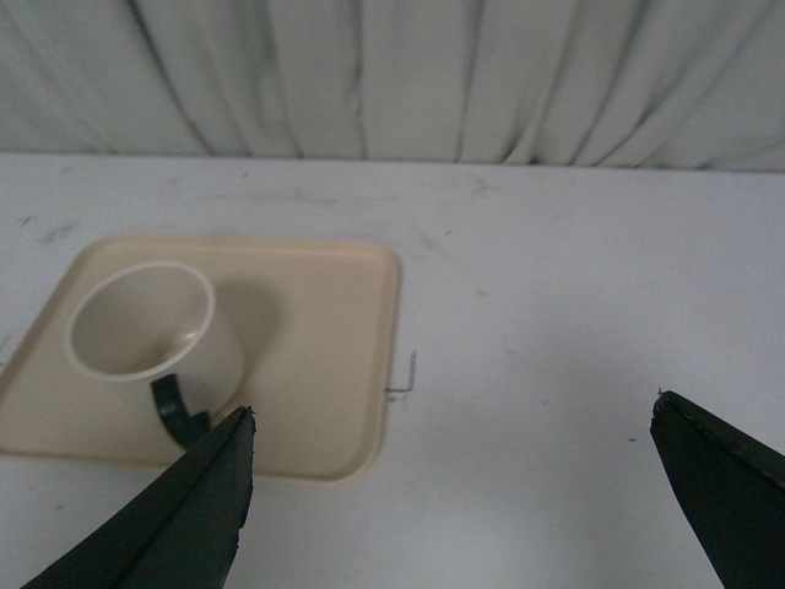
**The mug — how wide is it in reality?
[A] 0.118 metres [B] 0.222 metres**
A

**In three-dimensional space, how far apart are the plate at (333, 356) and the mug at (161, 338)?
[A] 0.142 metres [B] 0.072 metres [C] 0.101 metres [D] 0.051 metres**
A

